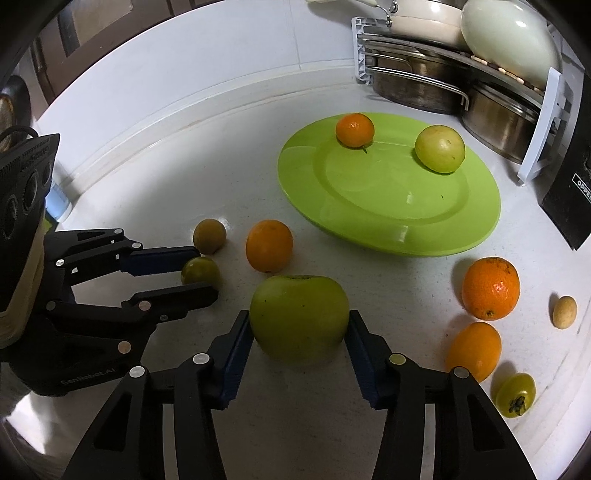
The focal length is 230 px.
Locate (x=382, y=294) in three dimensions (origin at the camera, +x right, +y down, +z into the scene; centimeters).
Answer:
(5.3, 2.6, 13.6)

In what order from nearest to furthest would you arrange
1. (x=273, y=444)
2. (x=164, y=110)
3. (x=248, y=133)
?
(x=273, y=444)
(x=248, y=133)
(x=164, y=110)

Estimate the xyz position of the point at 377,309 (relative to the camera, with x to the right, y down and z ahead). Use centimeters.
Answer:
(4.8, 3.4, 13.1)

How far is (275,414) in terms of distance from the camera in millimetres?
104

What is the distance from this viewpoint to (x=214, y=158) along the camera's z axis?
262mm

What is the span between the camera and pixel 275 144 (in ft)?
0.843

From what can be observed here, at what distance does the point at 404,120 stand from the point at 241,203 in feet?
0.738

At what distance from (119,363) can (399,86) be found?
1.509 feet

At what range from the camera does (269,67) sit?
335 mm

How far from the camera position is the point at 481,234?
12.6 centimetres

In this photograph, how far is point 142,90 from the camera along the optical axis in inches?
10.66

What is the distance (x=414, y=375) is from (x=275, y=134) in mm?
301

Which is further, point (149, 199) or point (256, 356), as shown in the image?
point (149, 199)

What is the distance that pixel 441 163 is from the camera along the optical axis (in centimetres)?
16.8

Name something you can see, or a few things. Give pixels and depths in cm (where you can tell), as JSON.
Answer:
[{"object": "small tan fruit", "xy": [564, 312]}, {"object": "small dark-green fruit", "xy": [200, 270], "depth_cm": 13.8}, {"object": "green plate", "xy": [388, 207], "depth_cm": 16.9}, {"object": "yellow-green fruit", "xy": [440, 148], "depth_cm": 16.0}, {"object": "large green apple", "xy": [299, 318], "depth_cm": 9.0}, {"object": "green persimmon-like fruit", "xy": [515, 394]}]

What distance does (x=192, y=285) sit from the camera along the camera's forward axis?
123mm

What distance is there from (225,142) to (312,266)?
0.790 ft

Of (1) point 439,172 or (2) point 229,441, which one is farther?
(1) point 439,172
